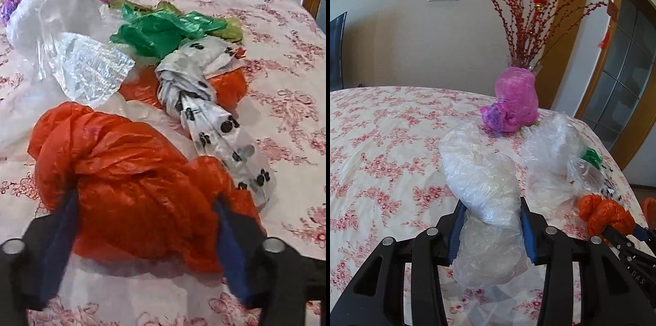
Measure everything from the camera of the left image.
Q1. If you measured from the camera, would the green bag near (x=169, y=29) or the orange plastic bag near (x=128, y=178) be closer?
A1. Pretty sure it's the orange plastic bag.

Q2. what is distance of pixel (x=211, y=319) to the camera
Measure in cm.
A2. It's about 11.8 cm away.

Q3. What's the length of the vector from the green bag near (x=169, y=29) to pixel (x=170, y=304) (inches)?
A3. About 6.9 in, straight-line.

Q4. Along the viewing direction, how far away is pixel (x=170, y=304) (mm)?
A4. Close to 123 mm.

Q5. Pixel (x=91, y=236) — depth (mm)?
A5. Approximately 118 mm.

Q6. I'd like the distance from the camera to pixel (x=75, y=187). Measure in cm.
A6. Approximately 12.0 cm.

